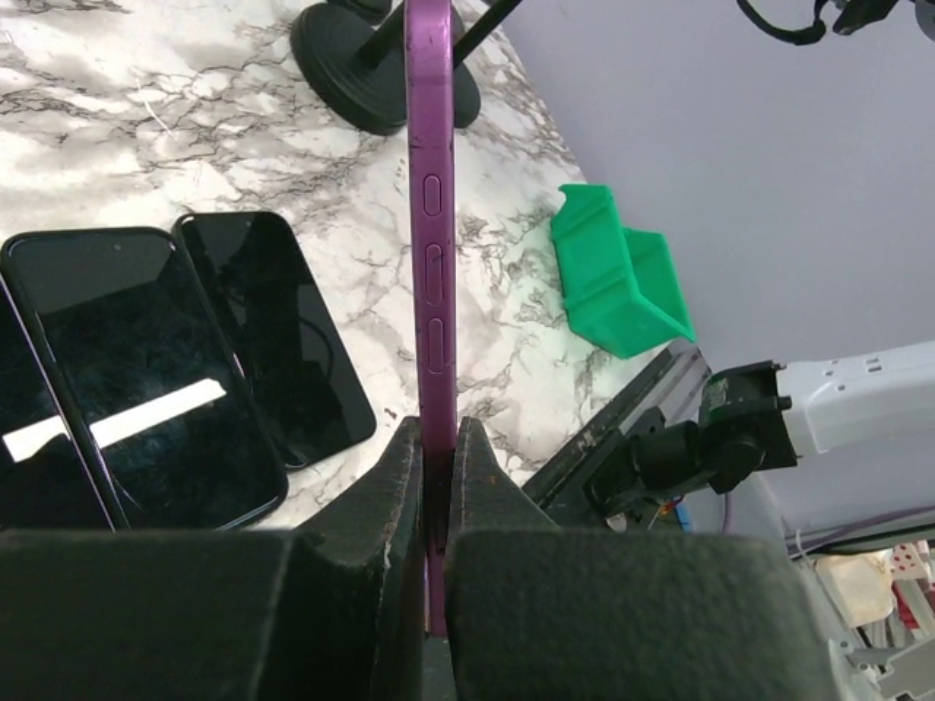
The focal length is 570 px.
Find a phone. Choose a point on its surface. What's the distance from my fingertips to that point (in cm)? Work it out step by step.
Where the fingertips would meet: at (446, 430), depth: about 14.9 cm
Phone: at (148, 386), depth: about 24.9 cm
Ahead = object depth - fingertip depth = 24.9 - 14.9 = 10.0 cm
Right of the fingertips: about -13.5 cm
Down from the fingertips: about -0.6 cm
Distance = sqrt(ahead^2 + right^2 + down^2) = sqrt(10.0^2 + (-13.5)^2 + (-0.6)^2) = 16.8 cm
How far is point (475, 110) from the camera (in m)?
0.58
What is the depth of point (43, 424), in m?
0.22
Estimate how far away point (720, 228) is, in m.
0.73
